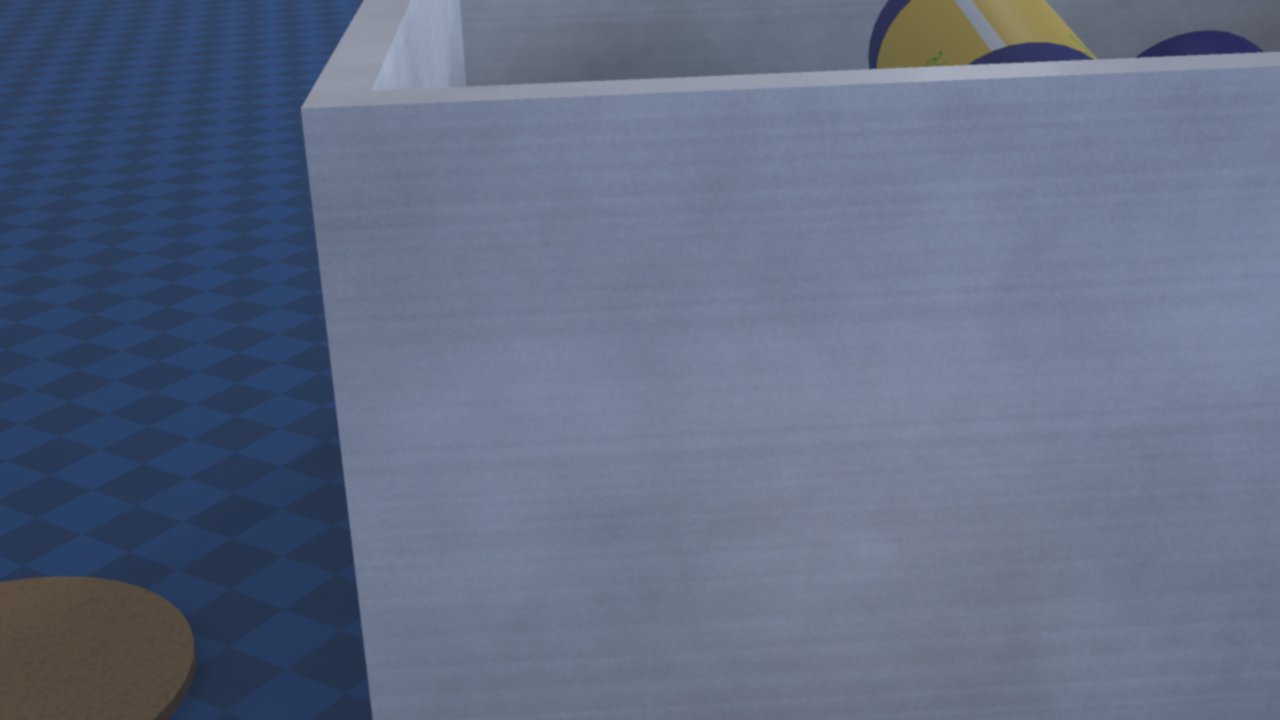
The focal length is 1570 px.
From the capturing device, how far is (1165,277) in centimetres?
30.0

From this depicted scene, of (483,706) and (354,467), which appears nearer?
(354,467)

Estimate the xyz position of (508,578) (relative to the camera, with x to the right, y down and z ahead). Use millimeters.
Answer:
(-27, 44, 318)

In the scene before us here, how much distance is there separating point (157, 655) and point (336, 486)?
106 millimetres

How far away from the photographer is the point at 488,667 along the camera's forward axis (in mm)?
326

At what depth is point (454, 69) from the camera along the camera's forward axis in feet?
1.680

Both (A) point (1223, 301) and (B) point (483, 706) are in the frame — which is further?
(B) point (483, 706)

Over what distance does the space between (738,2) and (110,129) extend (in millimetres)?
528

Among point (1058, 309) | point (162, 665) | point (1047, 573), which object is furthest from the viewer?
point (162, 665)

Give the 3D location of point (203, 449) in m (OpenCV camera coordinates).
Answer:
(-0.150, 0.031, 0.540)

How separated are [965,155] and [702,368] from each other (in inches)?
2.50

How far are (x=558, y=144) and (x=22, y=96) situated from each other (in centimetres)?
86.3

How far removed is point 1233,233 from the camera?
0.297 meters

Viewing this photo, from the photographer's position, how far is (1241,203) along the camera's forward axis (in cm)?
29.5

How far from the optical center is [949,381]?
30.6 cm

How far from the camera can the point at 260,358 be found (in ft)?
2.012

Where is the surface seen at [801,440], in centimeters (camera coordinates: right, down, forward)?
(3.2, 1.6, 30.9)

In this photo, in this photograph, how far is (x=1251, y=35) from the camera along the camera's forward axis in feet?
1.895

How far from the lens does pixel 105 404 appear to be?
0.577m

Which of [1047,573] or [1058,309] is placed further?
[1047,573]

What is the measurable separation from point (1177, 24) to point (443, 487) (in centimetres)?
38.5

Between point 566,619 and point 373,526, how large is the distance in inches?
1.75

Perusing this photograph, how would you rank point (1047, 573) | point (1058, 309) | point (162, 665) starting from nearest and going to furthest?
point (1058, 309) → point (1047, 573) → point (162, 665)
